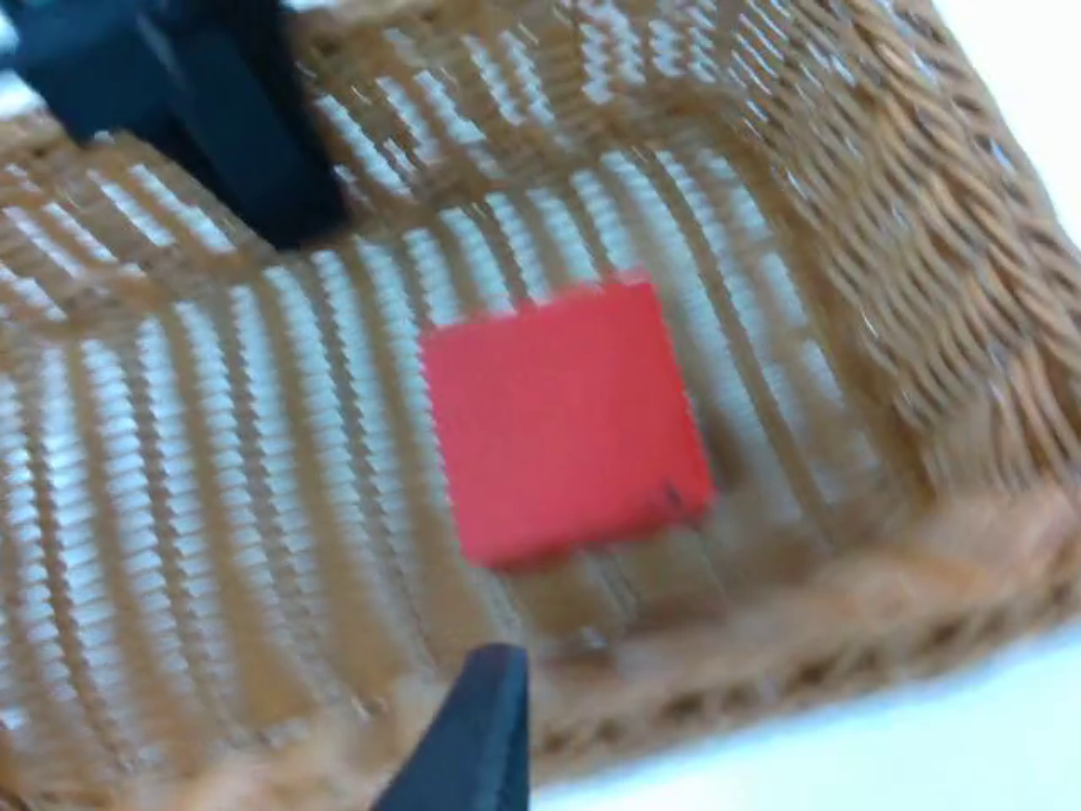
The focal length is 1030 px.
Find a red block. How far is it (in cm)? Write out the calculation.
Position in the image: (568, 438)
Edge pixels: (443, 454), (685, 392)
Span in the image = √((685 − 443)² + (454 − 392)²) = 250 px
Physical span ≈ 5.2 cm
Depth = focal length × physical span / span in the image = 1030 × 5.2 / 250 = 21.4 cm
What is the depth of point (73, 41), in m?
0.203
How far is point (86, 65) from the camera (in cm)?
20.8
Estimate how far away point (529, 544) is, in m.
0.207
